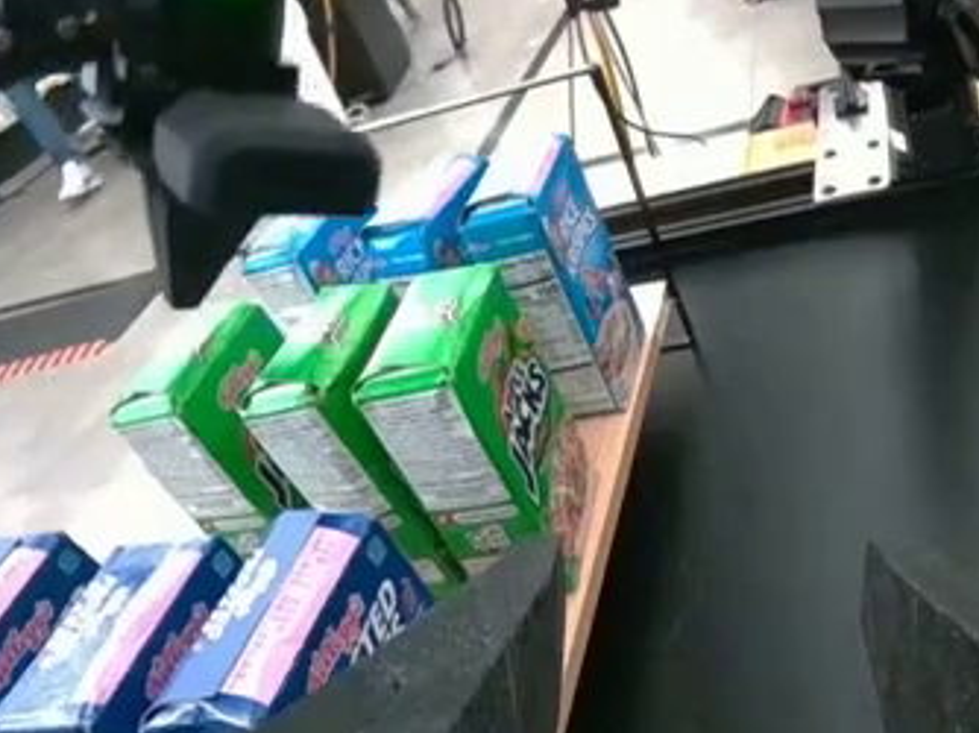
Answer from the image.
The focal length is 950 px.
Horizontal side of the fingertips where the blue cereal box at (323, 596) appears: left
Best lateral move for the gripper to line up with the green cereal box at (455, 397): left.
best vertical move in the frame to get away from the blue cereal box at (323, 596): up
